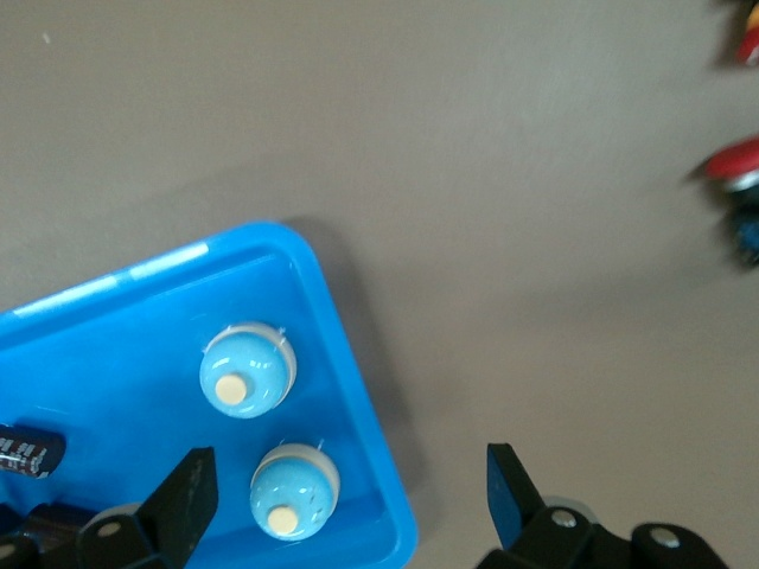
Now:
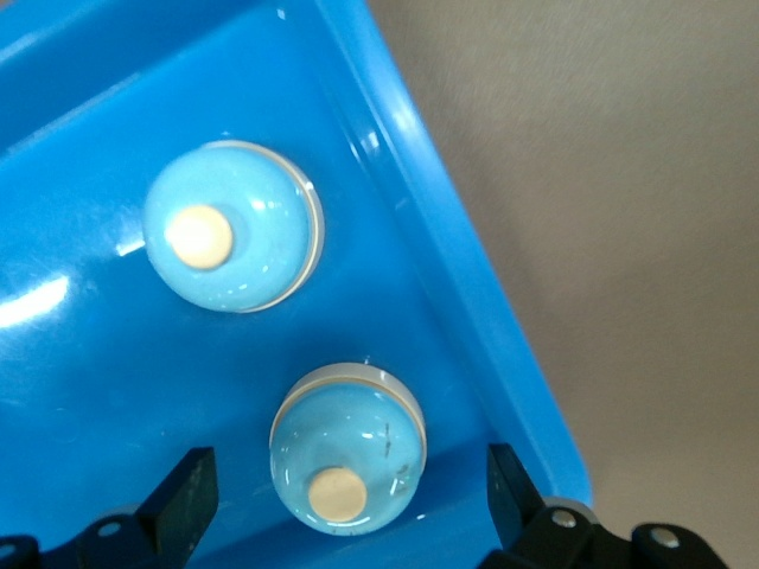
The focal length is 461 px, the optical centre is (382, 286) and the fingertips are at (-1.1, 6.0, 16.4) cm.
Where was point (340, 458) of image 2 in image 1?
[286, 501]
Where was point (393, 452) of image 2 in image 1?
[315, 501]
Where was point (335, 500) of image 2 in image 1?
[281, 522]
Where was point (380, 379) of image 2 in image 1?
[315, 458]
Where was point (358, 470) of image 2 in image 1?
[295, 508]
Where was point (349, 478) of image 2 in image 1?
[289, 512]
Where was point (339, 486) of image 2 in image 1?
[284, 515]
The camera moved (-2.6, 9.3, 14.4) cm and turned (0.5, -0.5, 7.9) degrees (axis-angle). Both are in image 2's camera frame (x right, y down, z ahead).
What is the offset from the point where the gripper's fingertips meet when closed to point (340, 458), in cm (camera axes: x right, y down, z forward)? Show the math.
In image 1: (286, 501)
Lens distortion: small
Corrected for the turn = (286, 501) rotated by (-0.5, 0.5, -7.9) degrees = (321, 517)
Parallax in y = 517 - 458 = 59 px
Pixels from centre = 517 - 286 = 231 px
Depth = (focal length * move down - pixels from centre * move ahead) / parallax = (461 * 9.3 - 231 * 14.4) / 59 = (4287.3 - 3326.4) / 59 = 960.9 / 59 = 16.3 cm
Right of the camera = (x - centre x) * depth / focal length = (340 - 382) * 16.3 / 461 = -1.5 cm
Down from the camera = (y - centre y) * depth / focal length = (458 - 286) * 16.3 / 461 = 6.1 cm
From the fingertips = (right, down, depth) - fingertips = (-1.5, 6.1, 16.3) - (-1.1, 6.0, 16.4) = (-0.4, 0.1, -0.1) cm
Between the fingers? yes
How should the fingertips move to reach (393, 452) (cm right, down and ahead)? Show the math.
In image 1: (315, 501)
Lens distortion: small
Corrected for the turn = (315, 501) rotated by (-0.5, 0.5, -7.9) degrees = (349, 513)
Parallax in y = 513 - 452 = 61 px
Pixels from centre = 513 - 286 = 227 px
Depth = (focal length * move down - pixels from centre * move ahead) / parallax = (461 * 9.3 - 227 * 14.4) / 61 = (4287.3 - 3268.8) / 61 = 1018.5 / 61 = 16.7 cm
Right of the camera = (x - centre x) * depth / focal length = (393 - 382) * 16.7 / 461 = 0.4 cm
Down from the camera = (y - centre y) * depth / focal length = (452 - 286) * 16.7 / 461 = 6.0 cm
From the fingertips = (right, down, depth) - fingertips = (0.4, 6.0, 16.7) - (-1.1, 6.0, 16.4) = (1.5, 0.0, 0.3) cm
Between the fingers? yes
